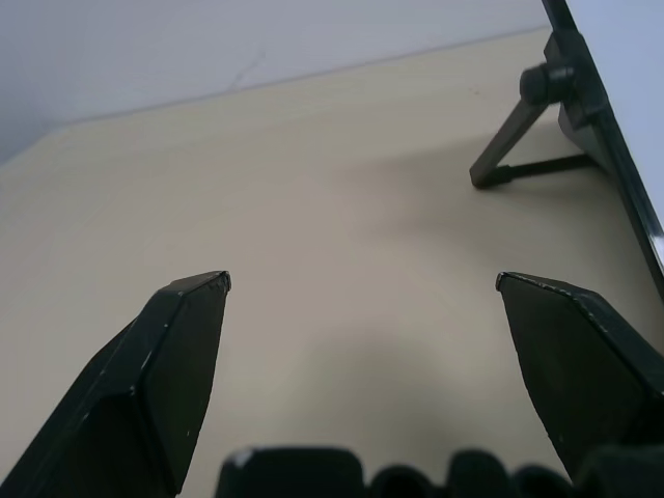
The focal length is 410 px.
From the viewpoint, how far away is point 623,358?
6.3cm

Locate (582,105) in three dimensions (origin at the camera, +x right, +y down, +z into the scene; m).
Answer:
(0.078, -0.046, 0.127)

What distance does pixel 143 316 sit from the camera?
69 mm

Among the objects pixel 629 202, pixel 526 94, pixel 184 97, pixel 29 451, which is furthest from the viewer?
pixel 184 97

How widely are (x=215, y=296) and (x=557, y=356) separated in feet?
0.233

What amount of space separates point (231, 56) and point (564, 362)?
1.653 feet

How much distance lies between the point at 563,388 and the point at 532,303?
0.73 inches

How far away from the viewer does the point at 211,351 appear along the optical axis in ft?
0.284

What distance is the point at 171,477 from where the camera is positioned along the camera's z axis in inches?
2.62

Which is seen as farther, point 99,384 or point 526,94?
point 526,94

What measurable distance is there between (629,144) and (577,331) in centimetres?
7.8

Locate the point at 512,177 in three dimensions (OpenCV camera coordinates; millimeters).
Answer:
(105, -43, 239)

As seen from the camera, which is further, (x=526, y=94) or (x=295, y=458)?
(x=526, y=94)

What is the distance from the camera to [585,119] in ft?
0.419

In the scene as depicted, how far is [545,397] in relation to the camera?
8.2 cm

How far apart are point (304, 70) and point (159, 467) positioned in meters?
0.492

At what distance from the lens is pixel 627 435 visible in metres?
0.062

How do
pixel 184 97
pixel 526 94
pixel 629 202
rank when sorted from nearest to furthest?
pixel 629 202 → pixel 526 94 → pixel 184 97

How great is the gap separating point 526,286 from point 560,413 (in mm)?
26

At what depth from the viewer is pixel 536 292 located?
8.6 centimetres

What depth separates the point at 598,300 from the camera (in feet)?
0.243

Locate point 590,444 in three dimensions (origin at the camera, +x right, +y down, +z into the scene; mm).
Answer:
(44, 33, 69)

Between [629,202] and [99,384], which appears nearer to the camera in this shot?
[99,384]
